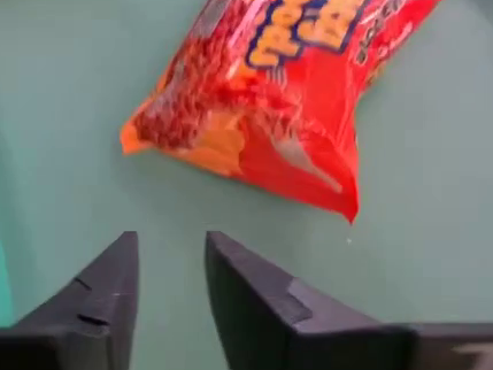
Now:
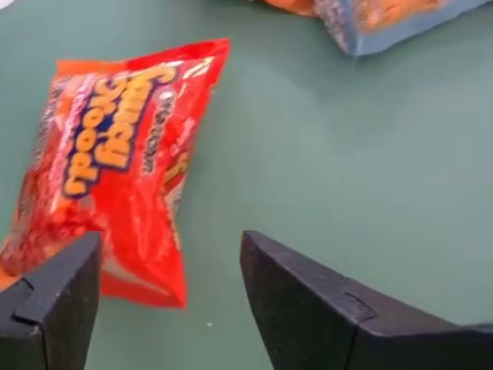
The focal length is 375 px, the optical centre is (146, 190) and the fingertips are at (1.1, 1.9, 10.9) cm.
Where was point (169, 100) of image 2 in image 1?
out of view
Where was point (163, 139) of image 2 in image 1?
[379, 35]
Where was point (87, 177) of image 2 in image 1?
[283, 51]
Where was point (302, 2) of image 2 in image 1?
out of view
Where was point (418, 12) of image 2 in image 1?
out of view
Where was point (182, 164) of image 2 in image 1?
[375, 73]
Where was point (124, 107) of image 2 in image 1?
out of view
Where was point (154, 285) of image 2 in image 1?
[331, 178]
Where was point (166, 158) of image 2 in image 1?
[373, 56]
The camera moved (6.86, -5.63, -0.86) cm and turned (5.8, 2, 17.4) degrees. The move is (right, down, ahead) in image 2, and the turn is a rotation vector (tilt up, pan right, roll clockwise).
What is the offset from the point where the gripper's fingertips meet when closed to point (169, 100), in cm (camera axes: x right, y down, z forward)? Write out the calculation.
Same point in image 1: out of view, so can't triangulate
Depth: about 19.2 cm
Right of the camera = (x - centre x) * depth / focal length = (169 - 146) * 19.2 / 375 = 1.2 cm
Down from the camera = (y - centre y) * depth / focal length = (100 - 190) * 19.2 / 375 = -4.6 cm
From the fingertips = (right, down, depth) - fingertips = (1.2, -4.6, 19.2) - (1.1, 1.9, 10.9) = (0.1, -6.5, 8.3) cm
Between the fingers? no
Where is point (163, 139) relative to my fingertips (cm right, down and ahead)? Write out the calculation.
Same point in image 1: (379, 35)
Lens distortion: small
Without the rotation = (379, 35) rotated by (-5.8, -2, -17.4) degrees = (304, 24)
Disparity in x = 304 - 163 = 141 px
Pixels from centre = 304 - 146 = 158 px
Depth = (focal length * move right - pixels from centre * move ahead) / disparity = (375 * 6.86 - 158 * (-0.86)) / 141 = (2572.5 - (-135.88)) / 141 = 2708.38 / 141 = 19.2 cm
Right of the camera = (x - centre x) * depth / focal length = (163 - 146) * 19.2 / 375 = 0.9 cm
Down from the camera = (y - centre y) * depth / focal length = (139 - 190) * 19.2 / 375 = -2.6 cm
From the fingertips = (right, down, depth) - fingertips = (0.9, -2.6, 19.2) - (1.1, 1.9, 10.9) = (-0.2, -4.5, 8.3) cm
Between the fingers? no
